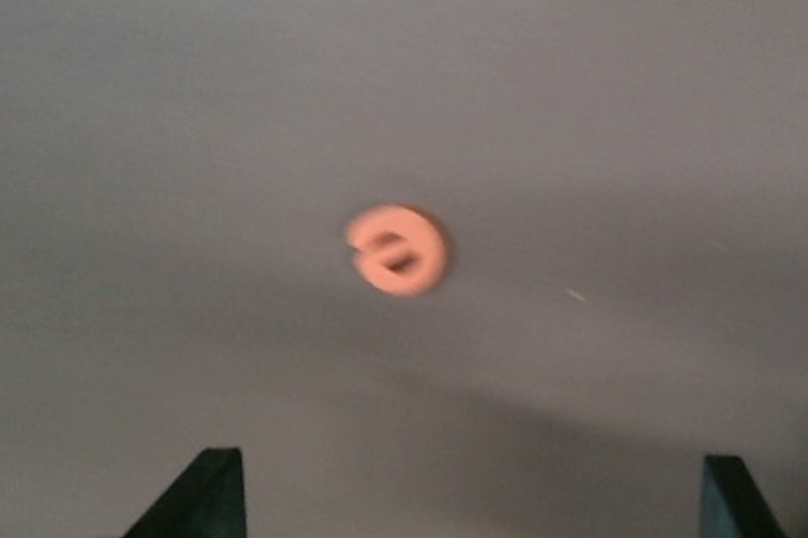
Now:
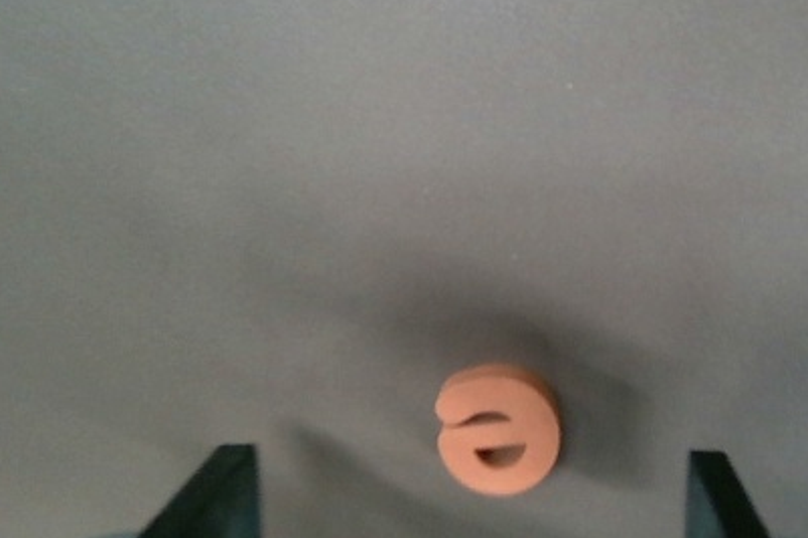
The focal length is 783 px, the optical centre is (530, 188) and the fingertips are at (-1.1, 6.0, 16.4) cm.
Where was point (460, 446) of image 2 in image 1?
[374, 266]
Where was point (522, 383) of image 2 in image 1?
[414, 214]
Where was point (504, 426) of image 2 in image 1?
[403, 245]
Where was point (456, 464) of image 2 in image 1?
[371, 274]
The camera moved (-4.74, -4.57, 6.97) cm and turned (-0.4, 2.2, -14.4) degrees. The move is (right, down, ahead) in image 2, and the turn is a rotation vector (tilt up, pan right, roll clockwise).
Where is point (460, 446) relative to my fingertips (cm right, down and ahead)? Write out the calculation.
Same point in image 1: (374, 266)
Lens distortion: small
Corrected for the turn = (374, 266) rotated by (0.4, -2.2, 14.4) degrees = (329, 216)
Shift in y = 216 - 446 = -230 px
Pixels from centre = 216 - 188 = 28 px
Depth = (focal length * move down - pixels from centre * move ahead) / shift = (783 * (-4.57) - 28 * 6.97) / (-230) = (-3578.31 - 195.16) / (-230) = -3773.47 / (-230) = 16.4 cm
Right of the camera = (x - centre x) * depth / focal length = (460 - 530) * 16.4 / 783 = -1.5 cm
Down from the camera = (y - centre y) * depth / focal length = (446 - 188) * 16.4 / 783 = 5.4 cm
From the fingertips = (right, down, depth) - fingertips = (-1.5, 5.4, 16.4) - (-1.1, 6.0, 16.4) = (-0.4, -0.6, 0.0) cm
Between the fingers? yes
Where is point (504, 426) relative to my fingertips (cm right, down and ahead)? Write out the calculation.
Same point in image 1: (403, 245)
Lens distortion: small
Corrected for the turn = (403, 245) rotated by (0.4, -2.2, 14.4) degrees = (363, 203)
Shift in y = 203 - 426 = -223 px
Pixels from centre = 203 - 188 = 15 px
Depth = (focal length * move down - pixels from centre * move ahead) / shift = (783 * (-4.57) - 15 * 6.97) / (-223) = (-3578.31 - 104.55) / (-223) = -3682.86 / (-223) = 16.5 cm
Right of the camera = (x - centre x) * depth / focal length = (504 - 530) * 16.5 / 783 = -0.5 cm
Down from the camera = (y - centre y) * depth / focal length = (426 - 188) * 16.5 / 783 = 5.0 cm
From the fingertips = (right, down, depth) - fingertips = (-0.5, 5.0, 16.5) - (-1.1, 6.0, 16.4) = (0.6, -1.0, 0.1) cm
Between the fingers? yes
